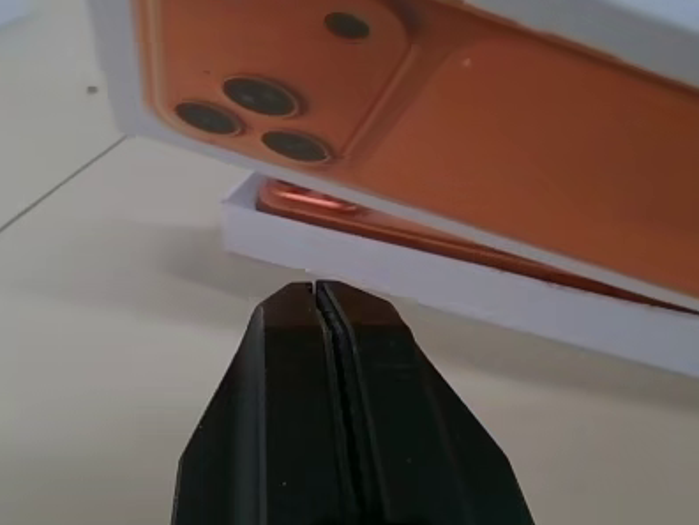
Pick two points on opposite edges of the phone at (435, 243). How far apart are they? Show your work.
Real span ≈ 12.5 cm
Edges: (258, 192), (658, 307)
Apparent span = √((658 − 258)² + (307 − 192)²) = 416 px
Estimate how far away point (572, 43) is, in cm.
11.8
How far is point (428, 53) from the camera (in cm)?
13.0
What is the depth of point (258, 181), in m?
0.251
